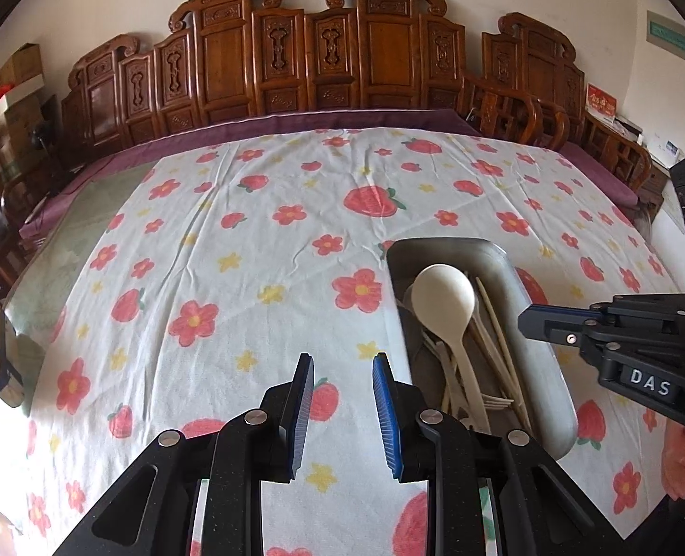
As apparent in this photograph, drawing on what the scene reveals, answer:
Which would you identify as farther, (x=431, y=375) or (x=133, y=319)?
(x=133, y=319)

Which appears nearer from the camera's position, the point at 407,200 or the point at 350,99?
the point at 407,200

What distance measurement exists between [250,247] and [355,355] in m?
0.182

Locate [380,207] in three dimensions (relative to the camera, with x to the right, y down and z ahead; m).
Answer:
(0.052, -0.095, 0.382)

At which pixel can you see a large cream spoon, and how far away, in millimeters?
(444,295), 236 millimeters

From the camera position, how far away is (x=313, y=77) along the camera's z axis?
0.994m

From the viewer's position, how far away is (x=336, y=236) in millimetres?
342

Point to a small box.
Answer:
[0,361]

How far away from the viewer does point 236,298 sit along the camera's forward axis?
0.281 m

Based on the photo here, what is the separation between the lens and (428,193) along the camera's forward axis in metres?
0.408

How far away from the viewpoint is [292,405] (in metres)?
0.085

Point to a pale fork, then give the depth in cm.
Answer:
(496,401), 18.9 cm

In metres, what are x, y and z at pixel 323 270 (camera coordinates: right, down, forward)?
(-0.020, -0.008, 0.306)

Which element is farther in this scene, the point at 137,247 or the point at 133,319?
the point at 137,247

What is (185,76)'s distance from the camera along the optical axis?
91.6 cm

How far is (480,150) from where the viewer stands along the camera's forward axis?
21.42 inches

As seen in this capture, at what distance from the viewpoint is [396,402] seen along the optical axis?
8.7 centimetres

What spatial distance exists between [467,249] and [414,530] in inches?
9.86

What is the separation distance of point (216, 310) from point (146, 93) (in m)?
1.368

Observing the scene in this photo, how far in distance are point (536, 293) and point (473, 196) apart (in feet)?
0.642

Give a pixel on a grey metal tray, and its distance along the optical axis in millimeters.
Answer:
[533,361], 199 millimeters

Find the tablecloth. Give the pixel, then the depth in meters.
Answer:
[250,262], 0.315 meters
